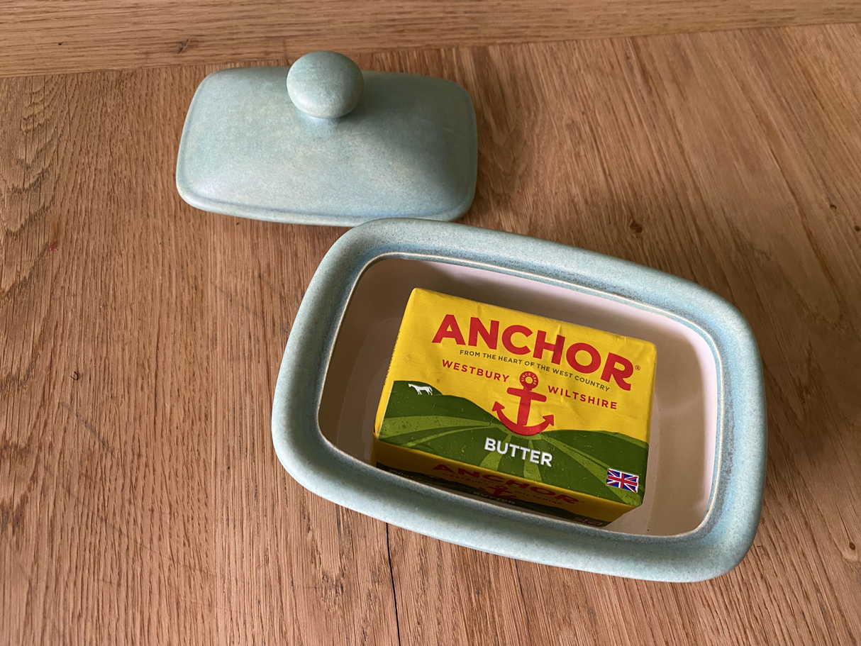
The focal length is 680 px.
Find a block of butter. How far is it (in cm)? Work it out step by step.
Pixel: (518, 408)
Edge pixels: (389, 371), (647, 446)
Apparent span = sqrt((647 - 389)^2 + (446 - 371)^2) = 269 px
Real span ≈ 10.7 cm
Distance = focal length * real span / apparent span = 680 * 10.7 / 269 = 27.0 cm
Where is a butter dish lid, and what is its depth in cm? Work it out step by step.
Pixel: (329, 145)
Edge pixels: (181, 142), (476, 147)
Apparent span = sqrt((476 - 181)^2 + (147 - 142)^2) = 295 px
Real span ≈ 14.5 cm
Distance = focal length * real span / apparent span = 680 * 14.5 / 295 = 33.4 cm
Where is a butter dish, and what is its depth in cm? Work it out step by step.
Pixel: (554, 288)
Edge pixels: (293, 329), (764, 460)
Apparent span = sqrt((764 - 293)^2 + (460 - 329)^2) = 489 px
Real span ≈ 20.1 cm
Distance = focal length * real span / apparent span = 680 * 20.1 / 489 = 28.0 cm
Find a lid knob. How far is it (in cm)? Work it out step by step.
Pixel: (325, 84)
Edge pixels: (286, 81), (362, 87)
Apparent span = sqrt((362 - 286)^2 + (87 - 81)^2) = 76 px
Real span ≈ 3.5 cm
Distance = focal length * real span / apparent span = 680 * 3.5 / 76 = 31.3 cm
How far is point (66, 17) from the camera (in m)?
0.401
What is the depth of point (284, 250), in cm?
35.2
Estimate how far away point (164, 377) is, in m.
0.328
